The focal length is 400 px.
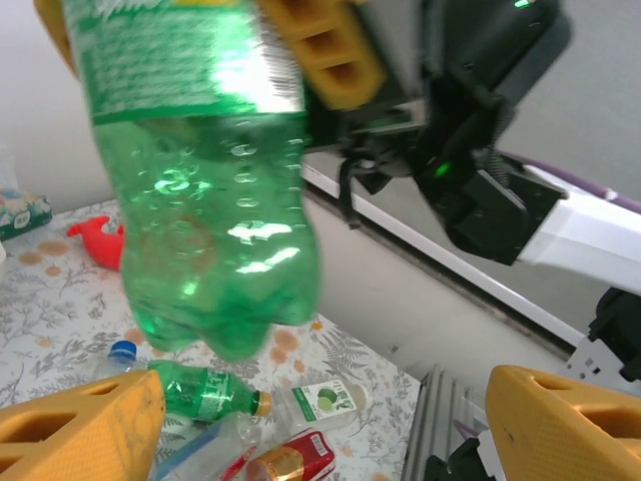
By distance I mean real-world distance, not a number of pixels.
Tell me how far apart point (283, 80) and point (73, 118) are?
0.729 metres

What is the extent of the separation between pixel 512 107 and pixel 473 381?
0.766m

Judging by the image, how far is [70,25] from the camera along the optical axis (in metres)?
0.092

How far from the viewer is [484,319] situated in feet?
2.607

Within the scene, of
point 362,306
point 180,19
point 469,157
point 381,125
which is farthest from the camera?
point 362,306

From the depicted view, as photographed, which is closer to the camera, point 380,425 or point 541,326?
point 380,425

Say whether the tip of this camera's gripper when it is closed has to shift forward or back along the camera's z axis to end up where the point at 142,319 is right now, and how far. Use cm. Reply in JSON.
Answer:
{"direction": "forward", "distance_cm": 2.0}

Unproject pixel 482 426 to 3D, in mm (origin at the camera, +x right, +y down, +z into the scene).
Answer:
(310, 347, 730)

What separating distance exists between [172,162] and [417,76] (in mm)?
68

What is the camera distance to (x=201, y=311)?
10.4cm

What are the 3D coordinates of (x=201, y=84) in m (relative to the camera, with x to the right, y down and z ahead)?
(-0.026, -0.035, 0.088)

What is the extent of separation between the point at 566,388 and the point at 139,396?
87 millimetres

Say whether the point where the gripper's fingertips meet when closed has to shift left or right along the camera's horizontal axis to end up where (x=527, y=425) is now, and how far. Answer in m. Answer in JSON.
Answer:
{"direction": "right", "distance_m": 0.040}

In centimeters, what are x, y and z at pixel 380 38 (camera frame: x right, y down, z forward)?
(1.5, -4.8, 9.3)

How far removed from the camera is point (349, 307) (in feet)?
2.980

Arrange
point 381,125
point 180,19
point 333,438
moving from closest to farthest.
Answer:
point 180,19 < point 381,125 < point 333,438

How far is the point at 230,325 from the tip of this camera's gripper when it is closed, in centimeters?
3.1

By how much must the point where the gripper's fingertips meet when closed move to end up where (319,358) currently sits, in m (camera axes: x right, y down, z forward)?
(0.005, 0.169, 0.590)

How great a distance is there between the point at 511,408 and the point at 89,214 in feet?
2.576

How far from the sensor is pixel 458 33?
19.2cm

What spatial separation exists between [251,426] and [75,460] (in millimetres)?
472

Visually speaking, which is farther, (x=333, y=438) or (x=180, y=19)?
(x=333, y=438)

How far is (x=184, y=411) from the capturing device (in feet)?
1.535

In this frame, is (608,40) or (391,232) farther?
(391,232)

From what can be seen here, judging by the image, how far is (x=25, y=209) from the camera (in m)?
0.580

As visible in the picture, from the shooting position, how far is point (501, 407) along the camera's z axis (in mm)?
86

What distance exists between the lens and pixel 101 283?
601mm
